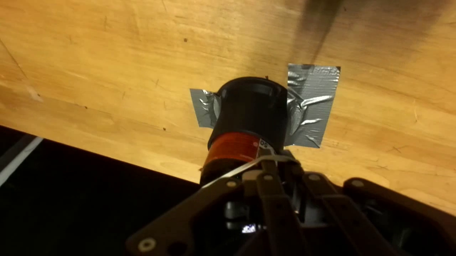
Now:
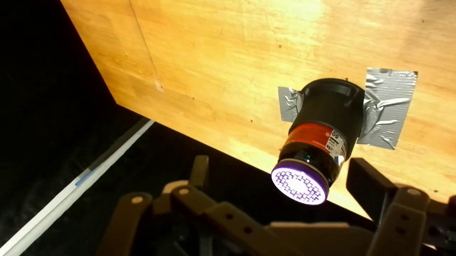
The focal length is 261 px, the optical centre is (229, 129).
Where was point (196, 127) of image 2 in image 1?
[98, 140]
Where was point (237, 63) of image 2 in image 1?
[134, 62]
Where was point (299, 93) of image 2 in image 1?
[215, 95]
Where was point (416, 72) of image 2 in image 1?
[338, 67]
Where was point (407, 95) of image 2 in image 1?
[330, 92]
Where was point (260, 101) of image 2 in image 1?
[172, 106]
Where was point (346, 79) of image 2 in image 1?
[266, 77]
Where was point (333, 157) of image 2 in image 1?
hidden
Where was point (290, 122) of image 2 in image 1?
[209, 128]
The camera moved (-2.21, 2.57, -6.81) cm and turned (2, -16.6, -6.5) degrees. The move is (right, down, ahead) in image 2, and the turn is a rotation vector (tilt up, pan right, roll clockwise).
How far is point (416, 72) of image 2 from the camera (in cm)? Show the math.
Match in image 1: (338, 67)
Lens distortion: small
Corrected for the turn = (338, 67) rotated by (-2, 16.6, 6.5) degrees = (449, 85)
Parallax in x = 449 - 416 = 33 px
Pixels from centre = 449 - 229 = 220 px
Depth = (focal length * move right - pixels from centre * move ahead) / parallax = (261 * (-2.21) - 220 * (-6.81)) / 33 = (-576.81 - (-1498.2)) / 33 = 921.39 / 33 = 27.9 cm
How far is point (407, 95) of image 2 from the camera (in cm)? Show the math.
Match in image 1: (330, 92)
Lens distortion: small
Corrected for the turn = (330, 92) rotated by (-2, 16.6, 6.5) degrees = (434, 114)
Parallax in x = 434 - 407 = 27 px
Pixels from centre = 434 - 229 = 205 px
Depth = (focal length * move right - pixels from centre * move ahead) / parallax = (261 * (-2.21) - 205 * (-6.81)) / 27 = (-576.81 - (-1396.05)) / 27 = 819.24 / 27 = 30.3 cm
